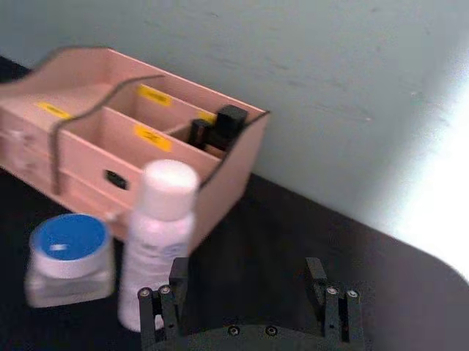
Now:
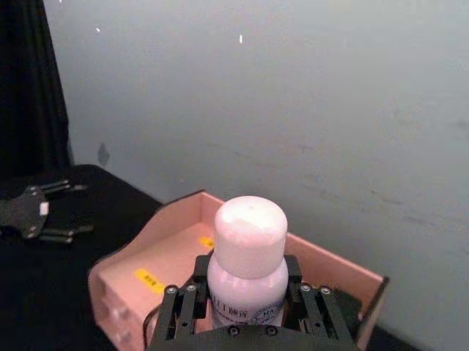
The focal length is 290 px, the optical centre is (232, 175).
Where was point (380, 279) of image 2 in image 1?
[263, 111]
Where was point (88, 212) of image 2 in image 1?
out of view
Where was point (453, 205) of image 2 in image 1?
[321, 68]
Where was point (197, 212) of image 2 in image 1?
[103, 67]
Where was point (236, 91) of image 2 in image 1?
out of view
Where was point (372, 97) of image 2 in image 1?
out of view
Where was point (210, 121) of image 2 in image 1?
out of view
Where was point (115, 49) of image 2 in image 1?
out of view
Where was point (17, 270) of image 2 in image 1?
out of view
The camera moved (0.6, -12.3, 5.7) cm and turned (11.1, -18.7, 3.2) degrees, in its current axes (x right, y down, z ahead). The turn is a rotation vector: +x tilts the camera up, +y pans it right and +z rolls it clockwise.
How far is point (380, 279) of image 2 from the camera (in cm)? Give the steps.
Match in image 1: (263, 111)
Lens distortion: small
Without the rotation = (263, 111) rotated by (-11.1, 18.7, -3.2) degrees = (362, 161)
Disparity in y = 161 - 279 = -118 px
Pixels from centre = 161 - 175 = -14 px
Depth = (focal length × move down - pixels from centre × move ahead) / disparity = (290 × (-12.3) - (-14) × 5.7) / (-118) = (-3567 - (-79.8)) / (-118) = -3487.2 / (-118) = 29.6 cm
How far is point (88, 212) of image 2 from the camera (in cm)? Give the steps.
Match in image 1: out of view, so can't triangulate
Depth by eye ≈ 63.1 cm
